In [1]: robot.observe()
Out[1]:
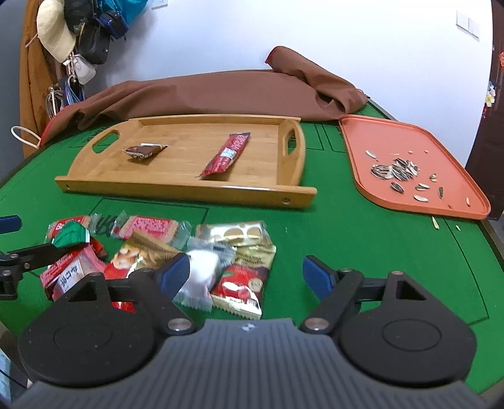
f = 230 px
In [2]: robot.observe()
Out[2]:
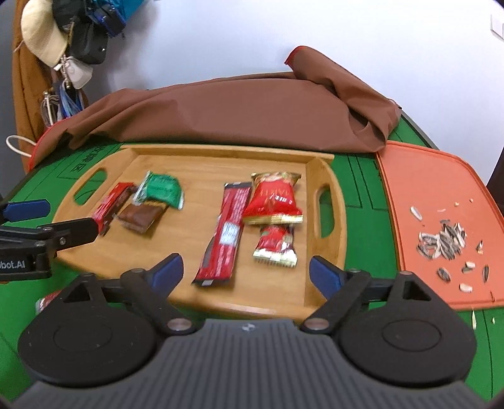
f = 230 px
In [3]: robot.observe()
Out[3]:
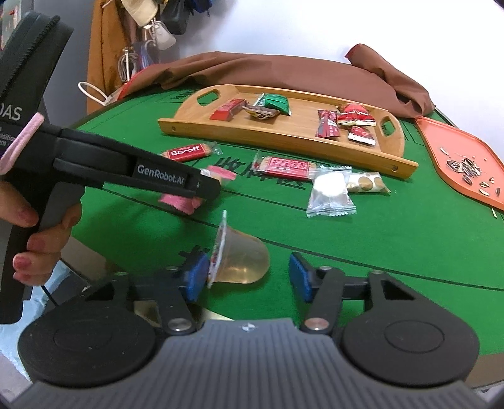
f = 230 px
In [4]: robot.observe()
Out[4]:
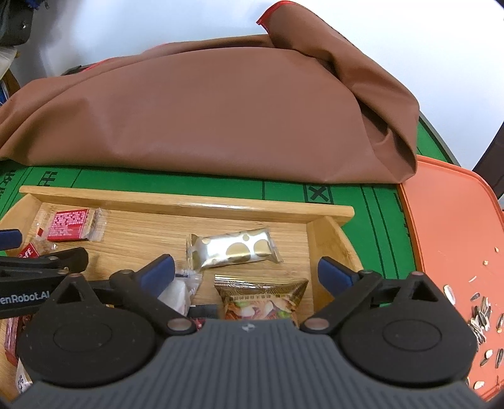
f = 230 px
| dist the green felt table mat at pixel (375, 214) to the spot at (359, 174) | 5 cm |
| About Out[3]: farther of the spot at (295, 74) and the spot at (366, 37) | the spot at (366, 37) |
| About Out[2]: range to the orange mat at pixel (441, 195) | 29 cm |
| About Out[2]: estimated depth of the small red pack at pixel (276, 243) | 23 cm |
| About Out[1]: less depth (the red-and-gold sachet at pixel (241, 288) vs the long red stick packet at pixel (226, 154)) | the red-and-gold sachet |
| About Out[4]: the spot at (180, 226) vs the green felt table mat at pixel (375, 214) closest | the spot at (180, 226) |
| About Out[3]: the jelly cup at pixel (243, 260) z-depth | 13 cm |
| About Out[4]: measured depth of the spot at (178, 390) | 3 cm |
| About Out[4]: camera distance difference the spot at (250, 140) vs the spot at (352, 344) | 19 cm |
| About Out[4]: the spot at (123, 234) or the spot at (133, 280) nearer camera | the spot at (133, 280) |
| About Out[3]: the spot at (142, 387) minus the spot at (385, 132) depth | -33 cm |
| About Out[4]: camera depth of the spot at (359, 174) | 24 cm |
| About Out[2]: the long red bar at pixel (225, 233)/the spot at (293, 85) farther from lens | the spot at (293, 85) |
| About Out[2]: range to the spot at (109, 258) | 23 cm |
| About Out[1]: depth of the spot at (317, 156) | 37 cm |
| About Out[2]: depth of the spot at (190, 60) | 82 cm |
